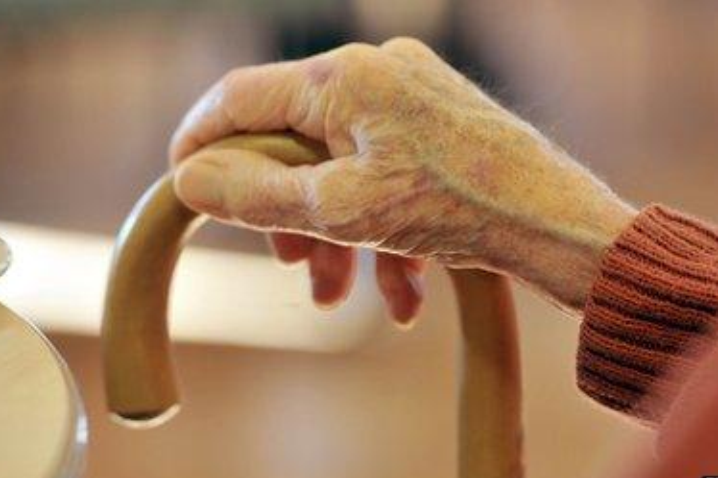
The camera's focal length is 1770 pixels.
Question: What distance separates the wooden cane @ [156, 369] from the camera in mm?
Answer: ~584 millimetres

Question: What distance separates point [626, 340] from the camera in mm?
Answer: ~588 millimetres

Question: What distance separates point [430, 114] from the camera in mm?
Answer: ~601 millimetres

Question: What distance separates point [492, 154] from the camera in mm?
Answer: ~602 millimetres

Question: What distance separates point [429, 91] from the camera in mm?
Answer: ~606 millimetres

Question: How far apart are the wooden cane @ [156, 369] and point [626, 340] in real space, point to point in mm?
Answer: ~156 millimetres

